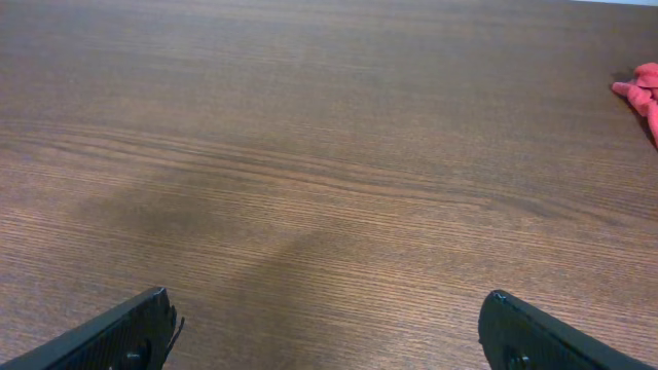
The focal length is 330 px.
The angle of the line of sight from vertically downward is 39 degrees.
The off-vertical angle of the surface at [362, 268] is 90 degrees.
